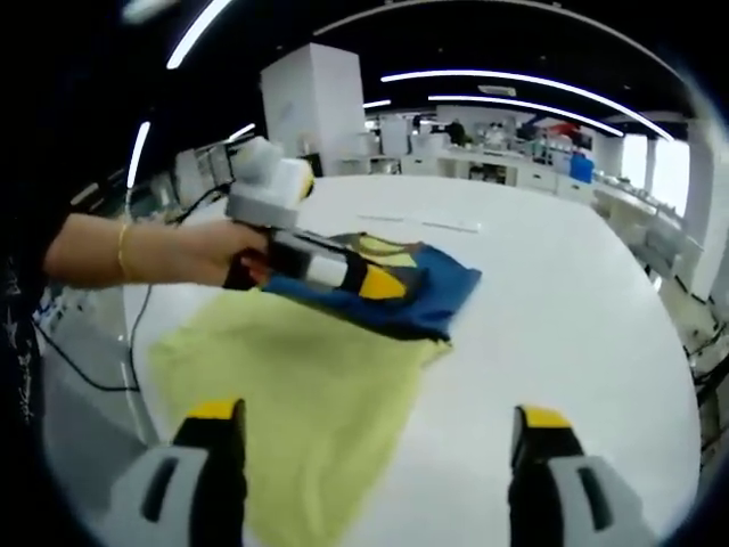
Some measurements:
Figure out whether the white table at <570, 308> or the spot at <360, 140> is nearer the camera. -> The white table at <570, 308> is closer to the camera.
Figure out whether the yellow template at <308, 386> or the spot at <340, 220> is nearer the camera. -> The yellow template at <308, 386> is closer to the camera.
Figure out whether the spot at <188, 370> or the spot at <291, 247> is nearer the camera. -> The spot at <291, 247> is closer to the camera.
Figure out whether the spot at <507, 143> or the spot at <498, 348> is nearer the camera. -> The spot at <498, 348> is closer to the camera.
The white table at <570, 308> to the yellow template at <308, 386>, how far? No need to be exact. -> The distance is about 0.33 m.
